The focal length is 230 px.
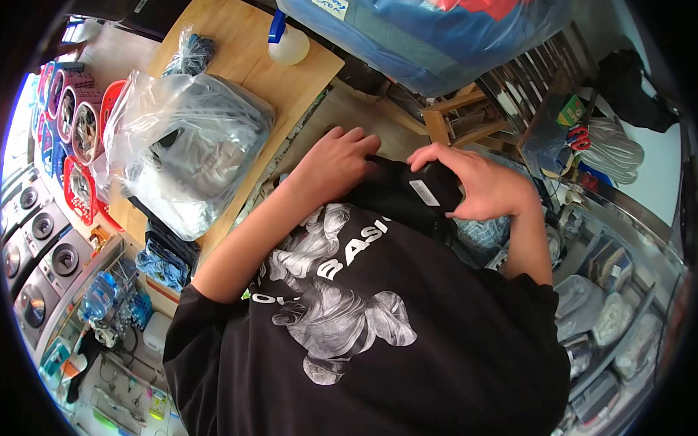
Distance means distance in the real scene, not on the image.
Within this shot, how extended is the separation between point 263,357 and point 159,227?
721 millimetres

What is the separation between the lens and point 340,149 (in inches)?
12.33

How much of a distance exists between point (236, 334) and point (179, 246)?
61.6 cm

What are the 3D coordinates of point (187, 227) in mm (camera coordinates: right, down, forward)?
(-426, 28, 490)

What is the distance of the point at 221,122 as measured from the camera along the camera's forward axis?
377mm

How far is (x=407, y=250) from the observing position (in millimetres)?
224

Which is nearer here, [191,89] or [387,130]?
[191,89]

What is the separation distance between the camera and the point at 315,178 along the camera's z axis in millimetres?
299

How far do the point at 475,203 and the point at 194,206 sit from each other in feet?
1.833

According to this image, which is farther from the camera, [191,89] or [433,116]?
[433,116]

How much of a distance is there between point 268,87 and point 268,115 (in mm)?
126

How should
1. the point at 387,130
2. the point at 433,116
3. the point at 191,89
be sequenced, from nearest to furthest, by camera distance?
the point at 191,89 < the point at 433,116 < the point at 387,130

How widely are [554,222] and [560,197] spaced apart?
0.473 metres

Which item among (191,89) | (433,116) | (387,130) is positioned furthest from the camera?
(387,130)

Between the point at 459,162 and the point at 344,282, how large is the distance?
0.192 m

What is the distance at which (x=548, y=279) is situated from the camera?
241 millimetres

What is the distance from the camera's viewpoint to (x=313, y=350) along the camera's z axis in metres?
0.173

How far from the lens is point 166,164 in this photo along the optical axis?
1.276ft

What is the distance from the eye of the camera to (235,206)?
674 mm

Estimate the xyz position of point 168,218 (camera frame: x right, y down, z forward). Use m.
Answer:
(-0.448, 0.003, 0.435)

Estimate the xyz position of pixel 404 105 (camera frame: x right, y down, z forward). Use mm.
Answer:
(234, -474, 855)

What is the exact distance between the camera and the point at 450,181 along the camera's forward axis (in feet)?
0.993
